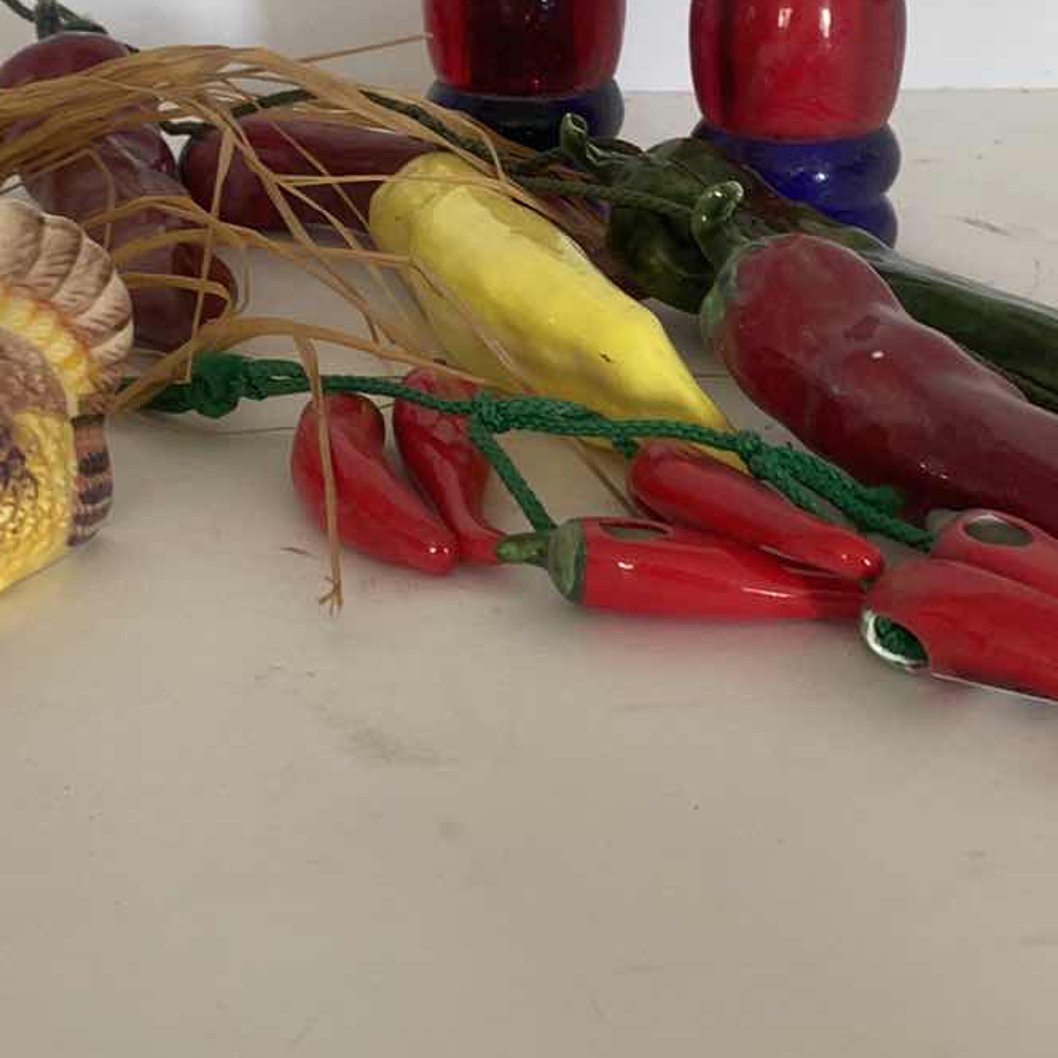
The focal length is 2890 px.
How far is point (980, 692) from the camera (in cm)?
57.7
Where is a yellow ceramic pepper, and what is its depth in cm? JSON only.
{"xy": [528, 297], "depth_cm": 68.8}
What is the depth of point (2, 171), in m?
0.759
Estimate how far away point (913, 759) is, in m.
0.551
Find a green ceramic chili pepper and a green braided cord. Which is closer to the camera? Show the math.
Green ceramic chili pepper: at (929, 295), depth ≈ 71.3 cm
Green braided cord: at (552, 416), depth ≈ 63.8 cm
Depths: 63.8 < 71.3
Answer: green braided cord
